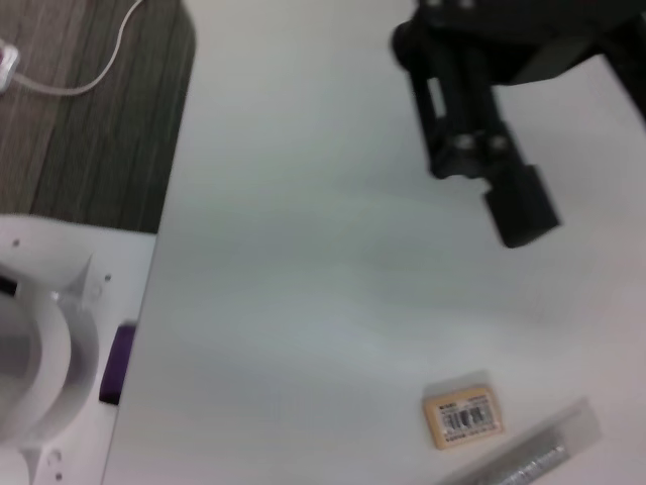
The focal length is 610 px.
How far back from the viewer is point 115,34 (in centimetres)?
124.1

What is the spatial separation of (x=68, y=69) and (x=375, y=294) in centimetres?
112.0

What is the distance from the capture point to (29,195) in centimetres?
114.7

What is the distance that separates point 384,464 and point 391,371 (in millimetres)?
43

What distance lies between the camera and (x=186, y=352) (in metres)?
0.304

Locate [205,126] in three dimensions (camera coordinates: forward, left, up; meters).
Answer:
(0.340, 0.069, 0.065)

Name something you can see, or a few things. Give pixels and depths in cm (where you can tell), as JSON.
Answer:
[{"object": "stick", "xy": [525, 460], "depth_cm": 27.9}, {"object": "eraser", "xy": [463, 420], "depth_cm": 28.1}, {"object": "cable", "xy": [96, 80]}]

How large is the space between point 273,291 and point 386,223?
69 mm

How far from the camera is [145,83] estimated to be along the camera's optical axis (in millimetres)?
1210

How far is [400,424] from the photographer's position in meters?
0.292

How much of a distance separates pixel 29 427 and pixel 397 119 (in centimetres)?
62.2

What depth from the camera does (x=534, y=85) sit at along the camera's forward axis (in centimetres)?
34.4

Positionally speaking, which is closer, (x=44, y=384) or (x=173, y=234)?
(x=173, y=234)

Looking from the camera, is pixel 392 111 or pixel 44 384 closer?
pixel 392 111

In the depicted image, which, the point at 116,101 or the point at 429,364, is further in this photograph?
the point at 116,101

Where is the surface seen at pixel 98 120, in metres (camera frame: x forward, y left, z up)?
(1.187, 0.446, 0.237)

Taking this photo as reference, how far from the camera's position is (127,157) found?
3.826ft

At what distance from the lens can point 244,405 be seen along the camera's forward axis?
0.970 ft
